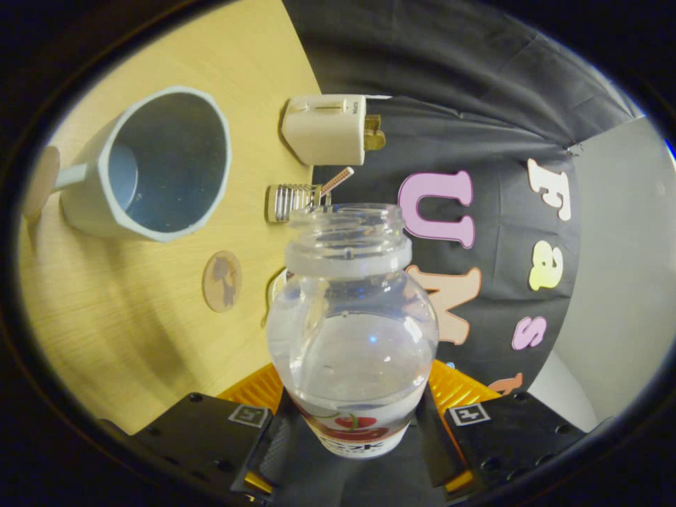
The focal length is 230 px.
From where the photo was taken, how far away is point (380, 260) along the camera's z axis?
72mm

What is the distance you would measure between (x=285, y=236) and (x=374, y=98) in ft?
2.64

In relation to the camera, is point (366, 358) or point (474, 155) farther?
point (474, 155)

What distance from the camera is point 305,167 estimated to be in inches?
24.93

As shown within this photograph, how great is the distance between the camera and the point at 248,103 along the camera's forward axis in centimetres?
25.4

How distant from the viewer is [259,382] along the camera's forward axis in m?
0.10

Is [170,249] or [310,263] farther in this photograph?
[170,249]

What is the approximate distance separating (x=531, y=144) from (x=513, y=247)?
2.199ft

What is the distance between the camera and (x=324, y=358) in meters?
0.07

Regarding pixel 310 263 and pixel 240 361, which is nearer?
pixel 310 263

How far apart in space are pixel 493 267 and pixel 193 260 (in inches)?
38.03

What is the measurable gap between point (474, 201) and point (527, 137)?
0.62 m

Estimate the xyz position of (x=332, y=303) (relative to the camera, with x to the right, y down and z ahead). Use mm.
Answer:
(-2, 19, 76)

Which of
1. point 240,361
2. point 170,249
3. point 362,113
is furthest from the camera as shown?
point 362,113

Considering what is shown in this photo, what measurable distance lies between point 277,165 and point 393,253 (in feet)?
1.43

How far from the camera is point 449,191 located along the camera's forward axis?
2.579 ft

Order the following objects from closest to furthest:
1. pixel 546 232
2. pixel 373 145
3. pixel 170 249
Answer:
pixel 170 249, pixel 373 145, pixel 546 232

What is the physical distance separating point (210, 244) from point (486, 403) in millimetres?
298

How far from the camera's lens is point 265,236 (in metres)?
0.41

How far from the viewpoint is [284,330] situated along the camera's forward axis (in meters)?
0.08

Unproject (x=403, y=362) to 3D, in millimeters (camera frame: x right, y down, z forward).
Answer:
(22, 44, 71)

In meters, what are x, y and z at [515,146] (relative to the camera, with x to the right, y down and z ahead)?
(0.818, -0.608, 0.740)

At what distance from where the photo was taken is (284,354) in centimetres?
8.0
